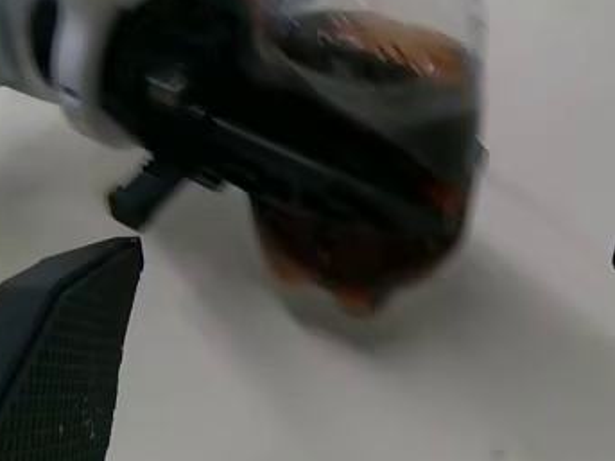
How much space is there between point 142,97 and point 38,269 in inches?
5.43

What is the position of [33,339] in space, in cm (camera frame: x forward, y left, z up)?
(6.9, 2.6, -1.0)

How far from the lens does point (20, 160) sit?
0.331 meters

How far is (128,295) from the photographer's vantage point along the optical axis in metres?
0.099

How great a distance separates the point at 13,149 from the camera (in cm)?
33.7

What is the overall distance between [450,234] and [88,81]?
0.123 metres

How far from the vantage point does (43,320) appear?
71mm

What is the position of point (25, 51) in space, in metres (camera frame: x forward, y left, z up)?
(0.247, 0.099, 0.063)

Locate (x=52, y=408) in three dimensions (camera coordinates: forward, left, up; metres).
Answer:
(0.072, 0.025, -0.018)

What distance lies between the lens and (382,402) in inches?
9.03

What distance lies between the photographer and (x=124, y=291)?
9.6 centimetres

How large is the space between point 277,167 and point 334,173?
0.66 inches

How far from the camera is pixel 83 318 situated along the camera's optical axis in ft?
0.263

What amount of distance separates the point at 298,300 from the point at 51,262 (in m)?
0.176

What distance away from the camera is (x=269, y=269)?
0.267m

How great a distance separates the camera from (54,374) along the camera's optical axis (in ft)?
0.235
